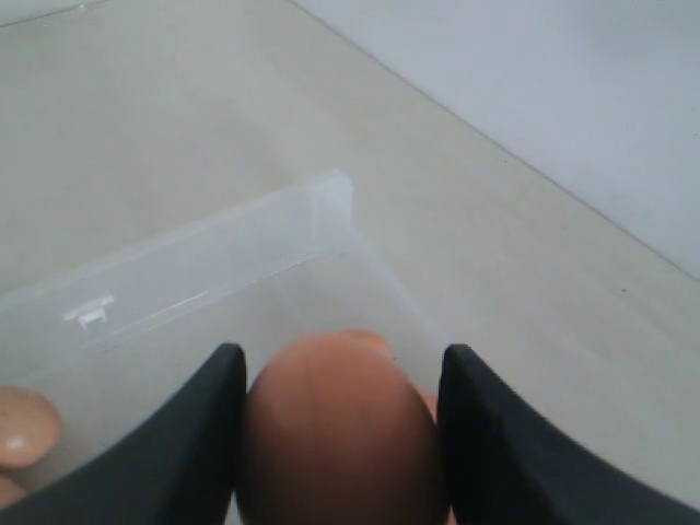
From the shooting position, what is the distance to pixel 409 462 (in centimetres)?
9.6

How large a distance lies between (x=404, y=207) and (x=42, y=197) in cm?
29.5

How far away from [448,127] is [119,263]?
0.332 m

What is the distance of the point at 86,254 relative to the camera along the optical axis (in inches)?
15.82

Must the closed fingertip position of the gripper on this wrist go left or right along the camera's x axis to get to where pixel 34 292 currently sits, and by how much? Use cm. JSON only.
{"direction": "left", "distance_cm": 17.0}

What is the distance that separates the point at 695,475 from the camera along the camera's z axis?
0.301 metres

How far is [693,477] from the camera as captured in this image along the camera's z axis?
0.301 metres

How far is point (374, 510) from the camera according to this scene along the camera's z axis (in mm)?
91

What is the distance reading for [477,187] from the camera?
0.462 meters

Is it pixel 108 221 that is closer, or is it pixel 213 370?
pixel 213 370

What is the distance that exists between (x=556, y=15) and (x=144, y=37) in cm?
45.8

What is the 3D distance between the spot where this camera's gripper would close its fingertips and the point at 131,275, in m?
0.240

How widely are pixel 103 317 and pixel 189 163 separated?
0.183 m

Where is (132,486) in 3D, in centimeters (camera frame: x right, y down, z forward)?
(-2.7, 3.1, 6.8)

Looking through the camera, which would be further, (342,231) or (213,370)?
(342,231)

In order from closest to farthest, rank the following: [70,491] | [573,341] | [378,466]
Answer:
1. [70,491]
2. [378,466]
3. [573,341]

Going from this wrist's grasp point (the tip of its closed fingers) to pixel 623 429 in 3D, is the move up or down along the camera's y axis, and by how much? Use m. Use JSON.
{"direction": "down", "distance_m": 0.080}

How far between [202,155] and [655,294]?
379 mm

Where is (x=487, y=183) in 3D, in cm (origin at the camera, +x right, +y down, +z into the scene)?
(12.0, -4.9, 46.7)

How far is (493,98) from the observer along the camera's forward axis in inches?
18.86

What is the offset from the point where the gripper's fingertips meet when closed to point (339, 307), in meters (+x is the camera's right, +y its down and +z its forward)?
(-0.005, 0.015, 0.249)

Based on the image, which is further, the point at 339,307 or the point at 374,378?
the point at 339,307

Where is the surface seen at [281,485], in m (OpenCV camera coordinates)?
(-0.011, 0.042, 0.093)

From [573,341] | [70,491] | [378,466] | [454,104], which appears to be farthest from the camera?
[454,104]

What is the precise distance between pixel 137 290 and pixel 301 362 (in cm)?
25.8

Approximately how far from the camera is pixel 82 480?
0.227ft

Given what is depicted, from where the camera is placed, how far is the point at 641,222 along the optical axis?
412 mm
